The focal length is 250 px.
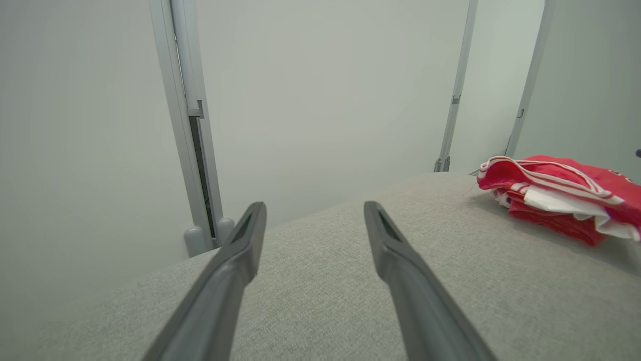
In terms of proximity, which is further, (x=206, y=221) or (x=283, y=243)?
(x=206, y=221)

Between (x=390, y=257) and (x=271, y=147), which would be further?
(x=271, y=147)

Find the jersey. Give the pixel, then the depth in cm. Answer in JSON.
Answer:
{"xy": [555, 195], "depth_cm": 28.0}

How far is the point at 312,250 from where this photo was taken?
266 millimetres

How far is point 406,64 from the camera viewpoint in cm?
81.2

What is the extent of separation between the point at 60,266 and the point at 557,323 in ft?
2.298

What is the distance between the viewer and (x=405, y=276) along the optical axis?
2.88 inches

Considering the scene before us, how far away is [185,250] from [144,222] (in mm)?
111

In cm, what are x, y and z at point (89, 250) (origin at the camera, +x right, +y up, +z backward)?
(-43.7, -11.4, -43.5)

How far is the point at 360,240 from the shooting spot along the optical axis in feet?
0.930

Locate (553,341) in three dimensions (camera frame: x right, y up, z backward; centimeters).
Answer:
(17.0, -11.2, -16.9)

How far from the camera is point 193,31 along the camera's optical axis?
439 mm

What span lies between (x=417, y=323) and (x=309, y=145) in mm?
635

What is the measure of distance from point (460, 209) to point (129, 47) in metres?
0.601

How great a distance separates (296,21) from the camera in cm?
54.7

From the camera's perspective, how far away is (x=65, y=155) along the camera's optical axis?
0.379m

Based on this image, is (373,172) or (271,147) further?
(373,172)

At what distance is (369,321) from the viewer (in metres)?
0.182
